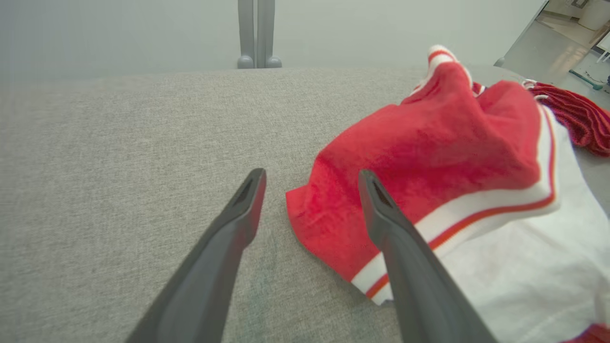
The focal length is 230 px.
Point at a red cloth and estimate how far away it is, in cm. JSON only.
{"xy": [456, 146], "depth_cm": 8.4}
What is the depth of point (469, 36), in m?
0.75
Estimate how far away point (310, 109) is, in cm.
24.8
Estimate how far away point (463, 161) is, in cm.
8.6
